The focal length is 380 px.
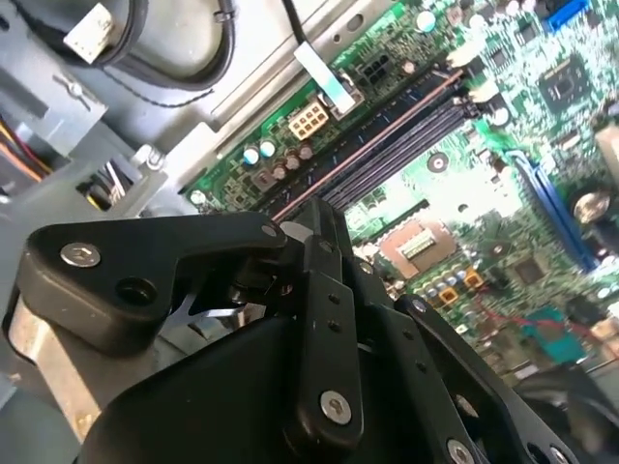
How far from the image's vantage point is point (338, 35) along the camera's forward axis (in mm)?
190

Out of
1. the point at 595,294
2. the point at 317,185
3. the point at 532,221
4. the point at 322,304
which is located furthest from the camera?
the point at 595,294

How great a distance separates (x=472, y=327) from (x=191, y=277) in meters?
0.240

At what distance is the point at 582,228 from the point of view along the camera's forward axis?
8.99 inches

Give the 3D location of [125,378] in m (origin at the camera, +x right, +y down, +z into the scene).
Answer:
(-0.031, 0.025, 0.064)

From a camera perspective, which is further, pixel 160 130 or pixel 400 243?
pixel 400 243

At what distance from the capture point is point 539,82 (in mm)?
193

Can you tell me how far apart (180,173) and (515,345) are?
25.3cm

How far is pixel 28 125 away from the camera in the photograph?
0.520 ft

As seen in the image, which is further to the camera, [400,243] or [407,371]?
[400,243]

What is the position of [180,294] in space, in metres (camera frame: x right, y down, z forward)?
(-0.031, 0.015, 0.093)

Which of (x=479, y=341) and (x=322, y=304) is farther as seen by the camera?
(x=479, y=341)

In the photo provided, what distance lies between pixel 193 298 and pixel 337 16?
16.0 centimetres

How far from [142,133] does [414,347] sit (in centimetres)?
19.3

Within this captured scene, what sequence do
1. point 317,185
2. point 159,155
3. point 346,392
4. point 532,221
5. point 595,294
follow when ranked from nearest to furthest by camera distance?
point 346,392 → point 317,185 → point 159,155 → point 532,221 → point 595,294

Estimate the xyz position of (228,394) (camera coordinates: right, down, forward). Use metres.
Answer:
(-0.014, 0.028, 0.064)

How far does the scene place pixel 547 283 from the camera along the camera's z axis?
0.256 m

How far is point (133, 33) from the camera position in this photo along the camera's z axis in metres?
0.170

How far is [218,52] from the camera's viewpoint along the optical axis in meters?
0.196

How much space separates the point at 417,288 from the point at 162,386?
218mm

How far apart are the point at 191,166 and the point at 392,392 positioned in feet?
0.595

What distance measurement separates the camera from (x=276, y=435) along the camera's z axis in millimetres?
61

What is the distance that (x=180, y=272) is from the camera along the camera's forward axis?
0.283ft
